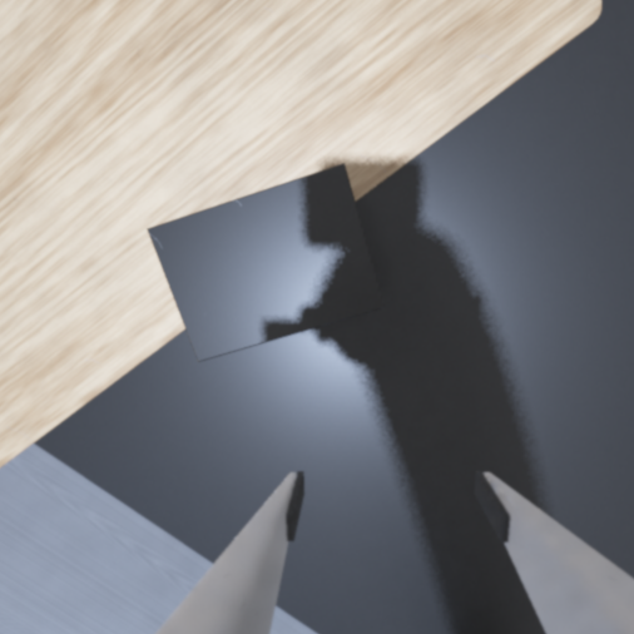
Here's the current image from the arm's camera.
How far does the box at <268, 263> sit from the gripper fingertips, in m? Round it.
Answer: ~0.13 metres
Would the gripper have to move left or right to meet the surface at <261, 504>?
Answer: Left
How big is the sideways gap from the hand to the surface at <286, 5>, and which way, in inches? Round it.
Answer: Left by 2 inches
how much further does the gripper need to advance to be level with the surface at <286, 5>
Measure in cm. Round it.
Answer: ~16 centimetres
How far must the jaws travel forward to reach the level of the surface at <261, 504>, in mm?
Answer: ~160 millimetres
